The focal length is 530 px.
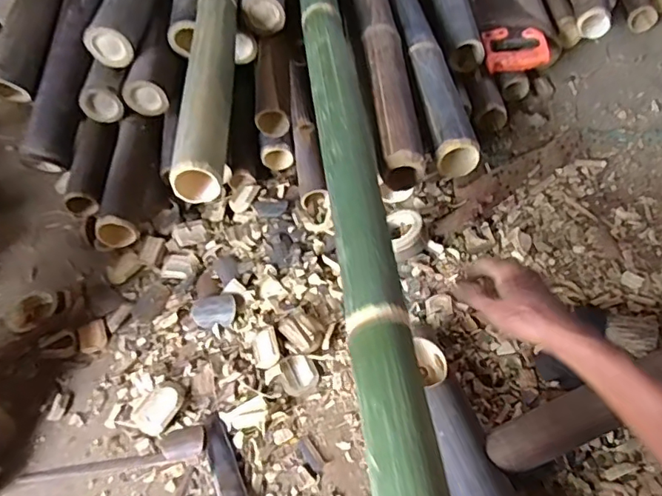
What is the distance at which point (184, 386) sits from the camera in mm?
727

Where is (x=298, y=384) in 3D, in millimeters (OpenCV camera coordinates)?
(-42, 185, 715)

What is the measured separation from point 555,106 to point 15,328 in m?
0.965

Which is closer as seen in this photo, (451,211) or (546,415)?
(546,415)

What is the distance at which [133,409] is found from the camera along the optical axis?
2.398ft

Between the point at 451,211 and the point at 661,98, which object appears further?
the point at 661,98

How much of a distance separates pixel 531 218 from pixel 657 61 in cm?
47.9

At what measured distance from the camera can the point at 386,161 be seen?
2.246 ft

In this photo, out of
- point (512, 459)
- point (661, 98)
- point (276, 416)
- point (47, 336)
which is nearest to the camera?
point (512, 459)

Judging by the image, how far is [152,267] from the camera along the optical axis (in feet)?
2.808

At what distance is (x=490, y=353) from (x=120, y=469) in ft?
1.639

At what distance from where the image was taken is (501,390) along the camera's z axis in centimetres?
66.2

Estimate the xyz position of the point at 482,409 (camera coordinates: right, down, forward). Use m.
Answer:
(0.196, 0.208, 0.655)

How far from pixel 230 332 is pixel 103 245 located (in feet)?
0.836

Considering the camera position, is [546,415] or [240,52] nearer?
[546,415]

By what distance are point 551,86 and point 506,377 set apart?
597mm

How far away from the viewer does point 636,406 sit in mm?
411

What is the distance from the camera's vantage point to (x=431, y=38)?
84.8 centimetres

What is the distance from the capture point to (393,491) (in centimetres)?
41.9

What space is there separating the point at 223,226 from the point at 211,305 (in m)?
0.151

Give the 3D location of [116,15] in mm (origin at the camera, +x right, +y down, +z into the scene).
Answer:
(-357, -391, 938)

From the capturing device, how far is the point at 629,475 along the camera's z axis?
581 mm

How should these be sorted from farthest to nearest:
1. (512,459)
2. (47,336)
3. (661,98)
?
(661,98), (47,336), (512,459)
